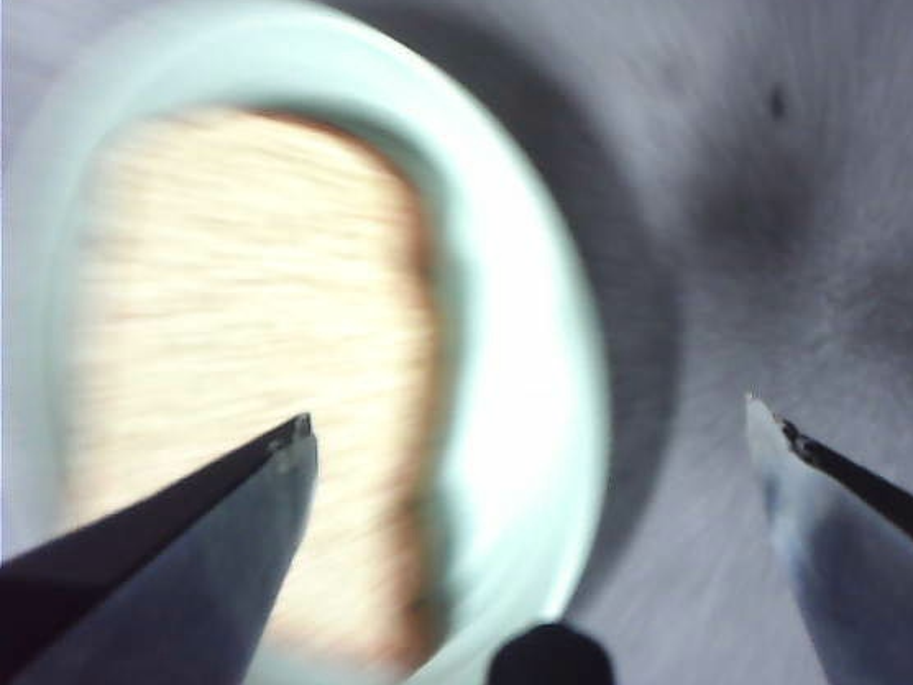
Which way, and how far, should the hand shift sideways to be centered on the bread at [248, 326], in cm? Just the number. Count right as positive.
Answer: -8.2
